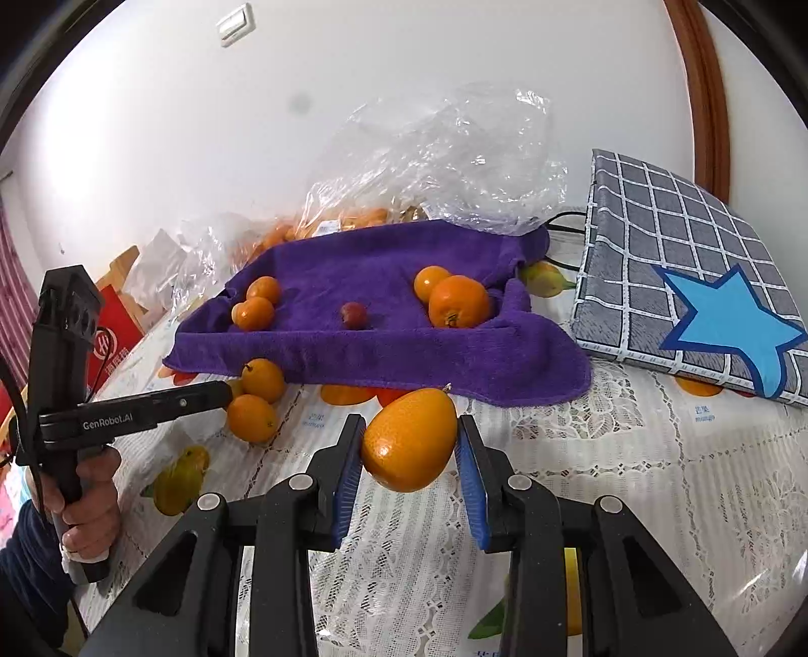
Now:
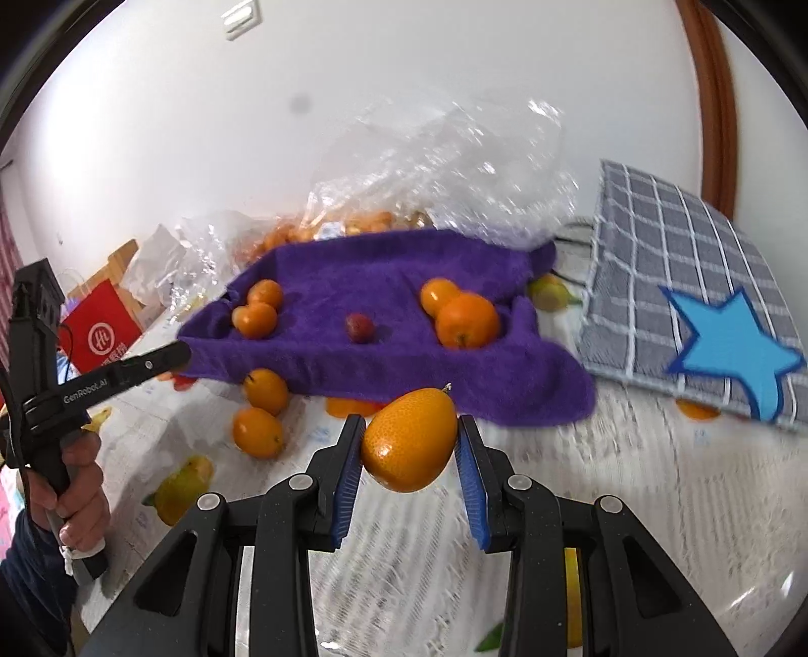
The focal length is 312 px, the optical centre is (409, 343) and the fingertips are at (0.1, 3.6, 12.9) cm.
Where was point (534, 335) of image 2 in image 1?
[525, 314]
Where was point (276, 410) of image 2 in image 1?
[272, 398]
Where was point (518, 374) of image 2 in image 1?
[510, 351]
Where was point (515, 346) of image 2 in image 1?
[506, 325]
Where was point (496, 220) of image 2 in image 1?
[488, 210]
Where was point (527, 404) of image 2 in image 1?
[520, 381]
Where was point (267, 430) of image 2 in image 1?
[262, 416]
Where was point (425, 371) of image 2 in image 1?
[416, 351]
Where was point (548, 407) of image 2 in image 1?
[541, 384]
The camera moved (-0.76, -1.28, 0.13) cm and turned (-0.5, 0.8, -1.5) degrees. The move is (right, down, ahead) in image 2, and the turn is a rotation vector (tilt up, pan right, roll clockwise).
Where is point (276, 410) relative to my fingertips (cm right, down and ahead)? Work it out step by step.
In image 1: (272, 398)
Lens distortion: too large to triangulate
Estimated depth ≈ 20.2 cm
Right of the camera ≈ -9.4 cm
Down from the camera ≈ 4.7 cm
From the fingertips = (right, down, depth) − fingertips = (-9.4, 4.7, 20.2) − (0.1, 3.6, 12.9) = (-9.5, 1.1, 7.3) cm
Between the fingers? no
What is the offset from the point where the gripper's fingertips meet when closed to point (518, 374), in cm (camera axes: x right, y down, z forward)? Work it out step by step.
In image 1: (510, 351)
Lens distortion: too large to triangulate
Estimated depth ≈ 15.9 cm
Right of the camera ≈ 5.8 cm
Down from the camera ≈ 1.6 cm
From the fingertips = (right, down, depth) − fingertips = (5.8, 1.6, 15.9) − (0.1, 3.6, 12.9) = (5.7, -2.0, 3.0) cm
Between the fingers? no
